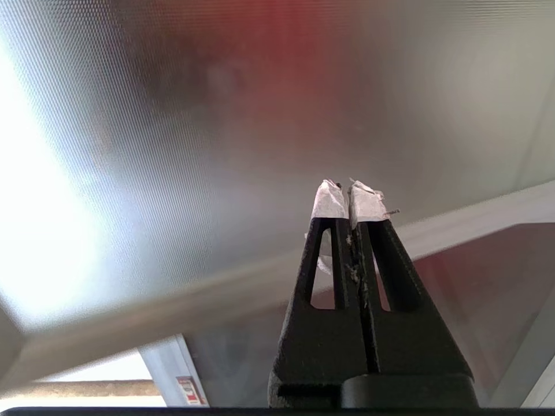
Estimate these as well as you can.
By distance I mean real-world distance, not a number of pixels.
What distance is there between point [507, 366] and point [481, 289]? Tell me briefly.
Close to 21.1 cm.
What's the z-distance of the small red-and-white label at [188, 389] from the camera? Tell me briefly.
58.4 cm.
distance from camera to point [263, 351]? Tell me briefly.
Estimated at 52.1 cm.
